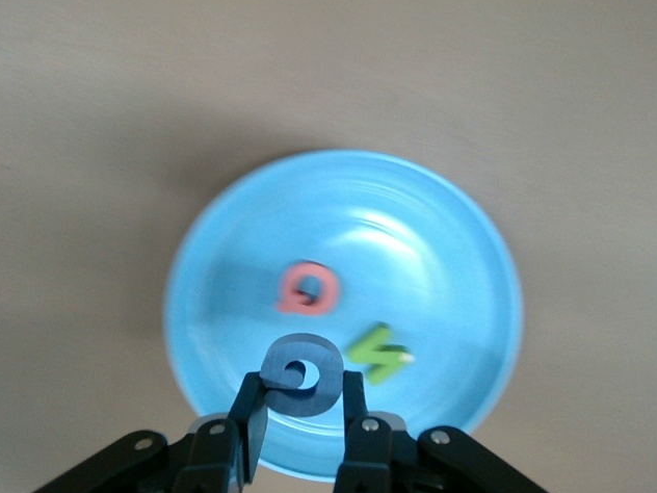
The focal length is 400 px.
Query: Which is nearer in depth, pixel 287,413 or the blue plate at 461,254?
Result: I'd say pixel 287,413.
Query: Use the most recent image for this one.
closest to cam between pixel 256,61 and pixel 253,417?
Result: Pixel 253,417 sits closer.
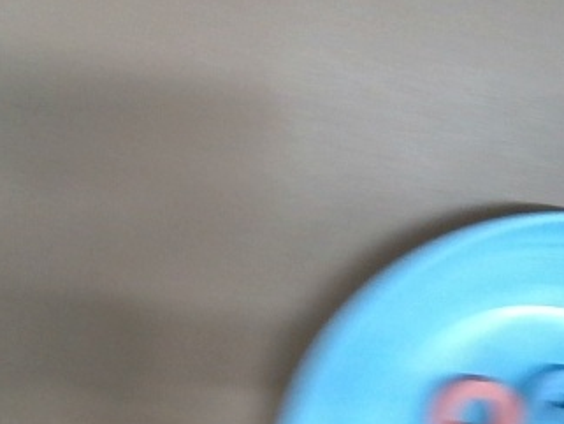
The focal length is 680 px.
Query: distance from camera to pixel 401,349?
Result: The depth is 251 millimetres.
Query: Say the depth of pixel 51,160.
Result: Roughly 249 millimetres from the viewpoint.
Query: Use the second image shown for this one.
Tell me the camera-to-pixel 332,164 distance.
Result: Estimated at 252 millimetres.
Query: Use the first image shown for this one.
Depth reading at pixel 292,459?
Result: Close to 247 millimetres.
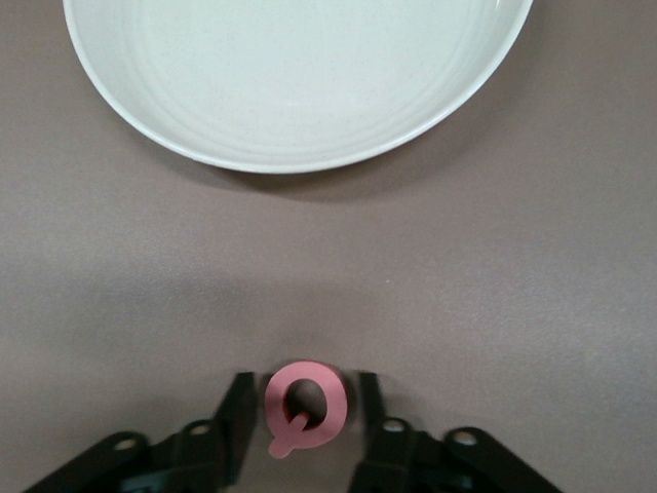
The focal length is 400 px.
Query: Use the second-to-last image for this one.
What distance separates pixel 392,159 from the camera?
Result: Roughly 252 millimetres from the viewpoint.
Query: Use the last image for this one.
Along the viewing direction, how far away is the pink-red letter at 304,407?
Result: The depth is 161 millimetres.
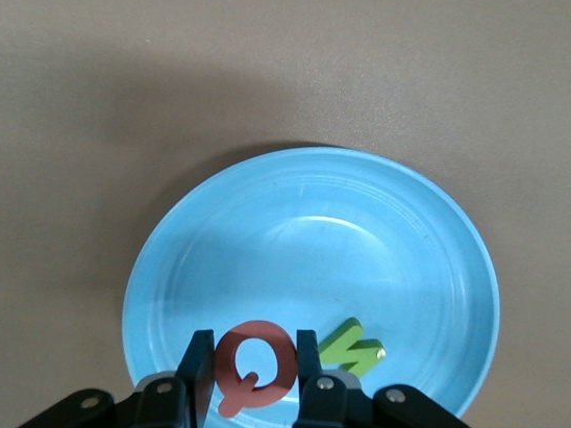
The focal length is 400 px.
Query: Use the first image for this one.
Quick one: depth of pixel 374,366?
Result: Its depth is about 247 millimetres.
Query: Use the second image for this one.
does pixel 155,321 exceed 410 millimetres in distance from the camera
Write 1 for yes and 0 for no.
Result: 0
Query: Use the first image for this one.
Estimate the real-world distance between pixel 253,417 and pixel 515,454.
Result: roughly 221 millimetres
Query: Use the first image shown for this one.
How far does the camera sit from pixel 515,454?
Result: Maybe 270 millimetres.
